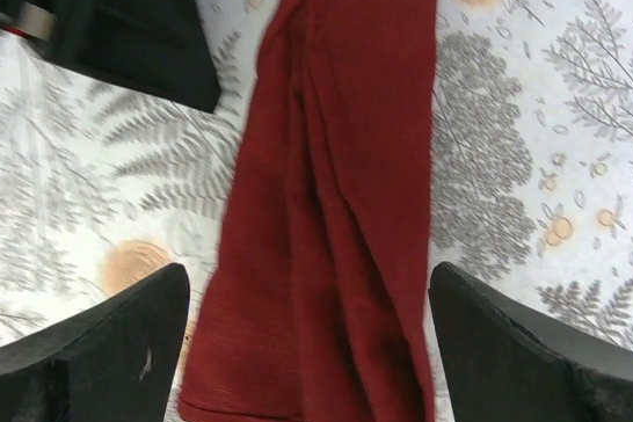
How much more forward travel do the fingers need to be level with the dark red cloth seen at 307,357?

0.5 inches

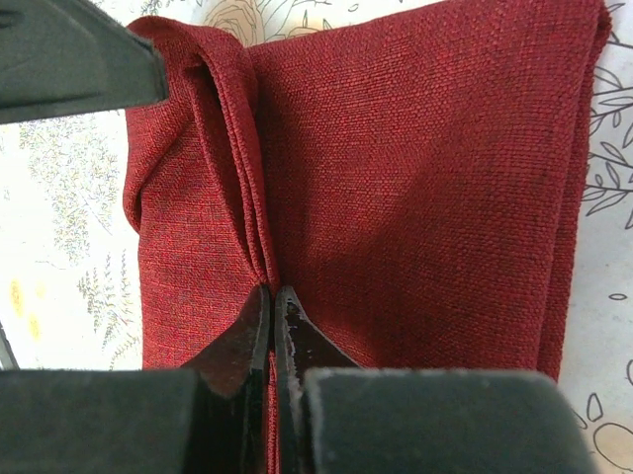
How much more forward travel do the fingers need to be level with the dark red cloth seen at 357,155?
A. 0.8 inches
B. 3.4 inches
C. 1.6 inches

A

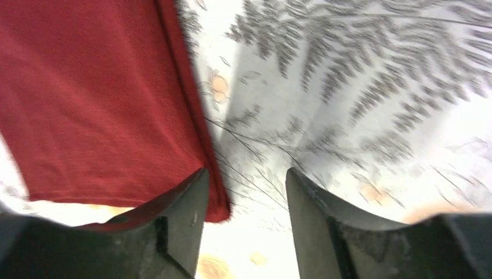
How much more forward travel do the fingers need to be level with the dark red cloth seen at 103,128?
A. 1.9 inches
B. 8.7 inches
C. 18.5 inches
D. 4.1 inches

A

